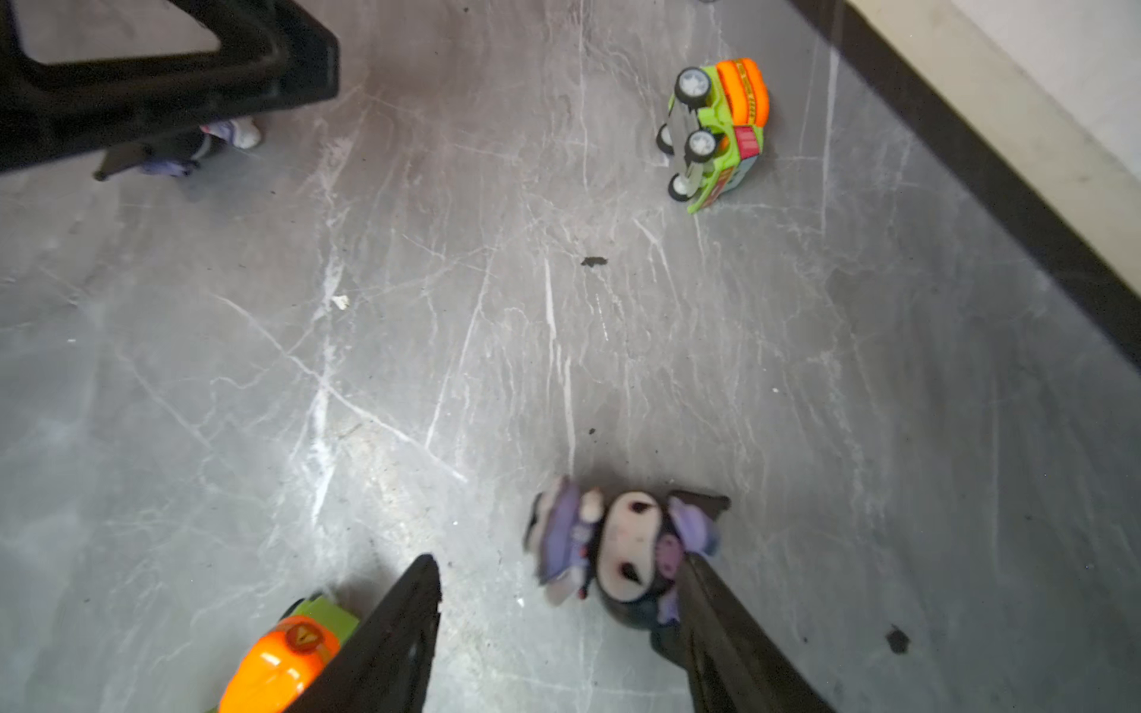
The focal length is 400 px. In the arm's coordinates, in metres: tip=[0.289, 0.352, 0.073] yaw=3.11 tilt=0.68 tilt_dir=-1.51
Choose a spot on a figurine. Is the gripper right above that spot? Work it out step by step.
Figurine: at (624, 545)
Where the gripper would land: (560, 540)
Error right in the picture ≈ 0.019 m
Error up in the picture ≈ 0.000 m
Picture right, in the arm's axes = (cos(yaw), sin(yaw)) = (cos(3.11), sin(3.11)) = (-1.000, 0.032)
Picture up, in the arm's axes = (-sin(yaw), cos(yaw)) = (-0.032, -1.000)
Move = error right × picture right + error up × picture up = 0.019 × (-1.000, 0.032) + 0.000 × (-0.032, -1.000) = (-0.019, 0.001) m
Target = tip + move = (0.289, 0.352) + (-0.019, 0.001) = (0.270, 0.353) m
Length of the move = √((-0.019)² + 0.001²) = 0.019 m
Lined up (within 0.02 m)? 0.019 < 0.02, so yes
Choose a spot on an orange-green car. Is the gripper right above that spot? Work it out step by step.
Orange-green car: at (719, 100)
Where the gripper would land: (560, 540)
Error right in the picture ≈ 0.061 m
Error up in the picture ≈ 0.146 m
Picture right, in the arm's axes = (cos(yaw), sin(yaw)) = (cos(3.11), sin(3.11)) = (-1.000, 0.032)
Picture up, in the arm's axes = (-sin(yaw), cos(yaw)) = (-0.032, -1.000)
Move = error right × picture right + error up × picture up = 0.061 × (-1.000, 0.032) + 0.146 × (-0.032, -1.000) = (-0.066, -0.144) m
Target = tip + move = (0.289, 0.352) + (-0.066, -0.144) = (0.223, 0.208) m
Length of the move = √((-0.066)² + (-0.144)²) = 0.158 m
Lined up (within 0.02 m)? 0.158 ≥ 0.02, so no
